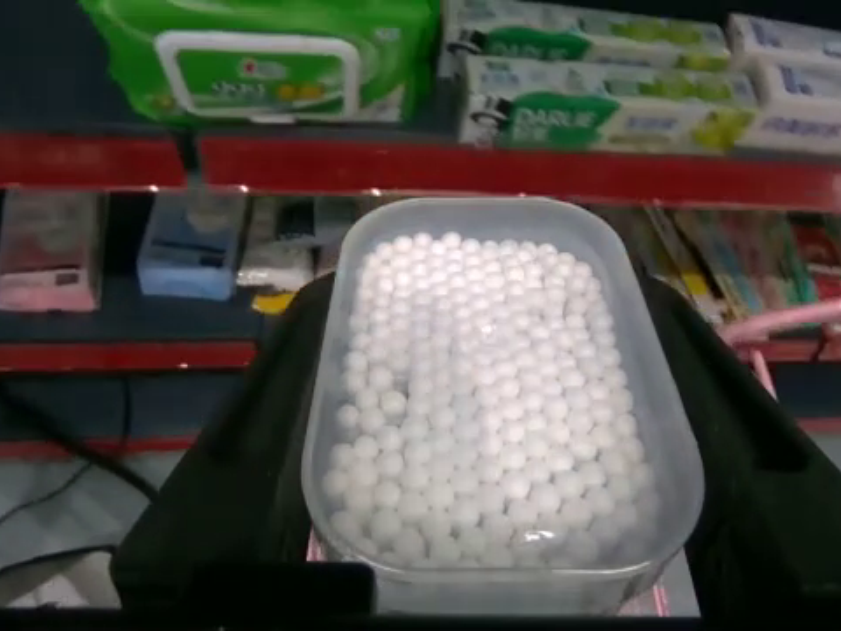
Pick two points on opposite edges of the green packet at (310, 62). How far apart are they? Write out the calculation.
True size ~ 19.0 cm
Edge pixels: (111, 62), (426, 62)
Apparent size = 426 - 111 = 315 px
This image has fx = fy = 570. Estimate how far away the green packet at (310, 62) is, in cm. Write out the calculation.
Depth = focal length * true size / apparent size = 570 * 19.0 / 315 = 34.4 cm
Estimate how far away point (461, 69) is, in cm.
40.6
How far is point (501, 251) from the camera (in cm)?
11.5
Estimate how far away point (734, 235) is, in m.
0.928
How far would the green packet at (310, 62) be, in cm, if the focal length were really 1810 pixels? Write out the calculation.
Depth = focal length * true size / apparent size = 1810 * 19.0 / 315 = 109.2 cm
